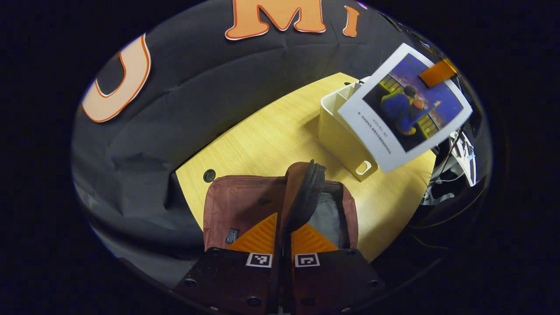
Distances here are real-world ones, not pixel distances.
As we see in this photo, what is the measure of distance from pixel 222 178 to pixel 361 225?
1.433 feet

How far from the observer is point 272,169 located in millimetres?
450

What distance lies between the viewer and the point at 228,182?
335 millimetres

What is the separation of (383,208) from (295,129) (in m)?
0.46

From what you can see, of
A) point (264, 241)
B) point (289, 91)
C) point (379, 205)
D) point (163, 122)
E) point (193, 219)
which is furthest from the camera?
point (289, 91)

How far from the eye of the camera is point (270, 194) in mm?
343

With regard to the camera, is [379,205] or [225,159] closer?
[379,205]

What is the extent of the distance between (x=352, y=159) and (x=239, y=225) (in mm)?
363

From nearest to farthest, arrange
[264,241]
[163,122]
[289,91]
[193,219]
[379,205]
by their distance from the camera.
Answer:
1. [264,241]
2. [163,122]
3. [379,205]
4. [193,219]
5. [289,91]

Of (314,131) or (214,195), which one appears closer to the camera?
(214,195)

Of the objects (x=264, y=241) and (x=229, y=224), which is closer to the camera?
(x=264, y=241)

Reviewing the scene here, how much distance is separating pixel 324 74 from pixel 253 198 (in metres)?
0.73

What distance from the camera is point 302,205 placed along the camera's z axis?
126mm

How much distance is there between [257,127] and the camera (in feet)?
1.76

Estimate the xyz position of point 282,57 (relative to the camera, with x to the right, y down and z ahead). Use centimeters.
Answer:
(0.9, -37.9, 33.9)

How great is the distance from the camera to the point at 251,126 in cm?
54.1

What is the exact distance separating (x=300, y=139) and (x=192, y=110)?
1.235 feet

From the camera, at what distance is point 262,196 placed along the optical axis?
1.113 feet

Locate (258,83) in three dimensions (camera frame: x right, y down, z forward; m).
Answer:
(-0.070, -0.291, 0.400)

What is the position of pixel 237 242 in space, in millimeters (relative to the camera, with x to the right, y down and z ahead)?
(-31, 70, 83)

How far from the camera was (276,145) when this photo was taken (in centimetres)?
48.8

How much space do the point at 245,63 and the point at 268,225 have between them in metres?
0.42

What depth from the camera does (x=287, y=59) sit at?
36.0 cm
